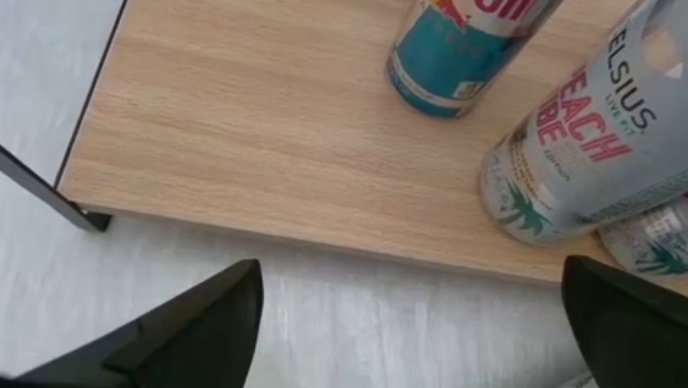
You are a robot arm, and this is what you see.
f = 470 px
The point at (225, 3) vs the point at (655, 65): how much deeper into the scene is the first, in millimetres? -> 115 millimeters.
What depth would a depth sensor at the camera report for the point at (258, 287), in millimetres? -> 104 millimeters.
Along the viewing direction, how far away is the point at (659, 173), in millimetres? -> 137 millimeters.
